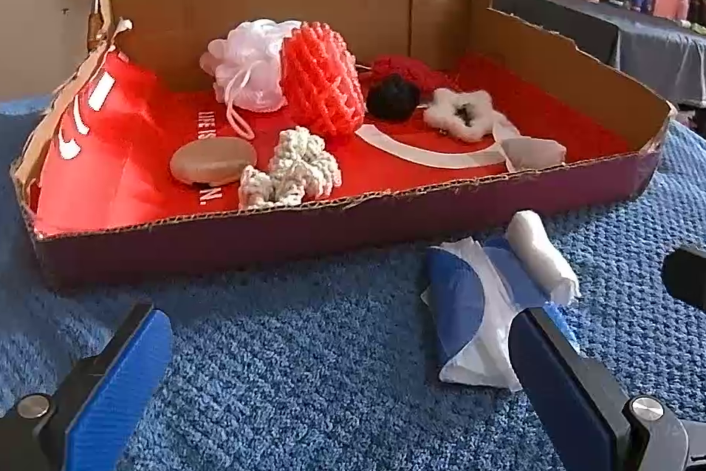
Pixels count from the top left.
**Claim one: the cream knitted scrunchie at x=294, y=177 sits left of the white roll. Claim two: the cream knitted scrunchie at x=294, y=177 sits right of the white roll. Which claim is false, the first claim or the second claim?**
the second claim

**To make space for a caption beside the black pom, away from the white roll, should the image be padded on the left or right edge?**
left

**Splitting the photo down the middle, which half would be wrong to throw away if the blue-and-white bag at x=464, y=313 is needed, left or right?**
right

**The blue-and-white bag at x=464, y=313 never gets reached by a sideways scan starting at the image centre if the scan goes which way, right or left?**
left

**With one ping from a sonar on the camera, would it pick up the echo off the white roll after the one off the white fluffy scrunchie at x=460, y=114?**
no

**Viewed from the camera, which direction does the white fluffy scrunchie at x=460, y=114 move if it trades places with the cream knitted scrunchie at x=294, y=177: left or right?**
left

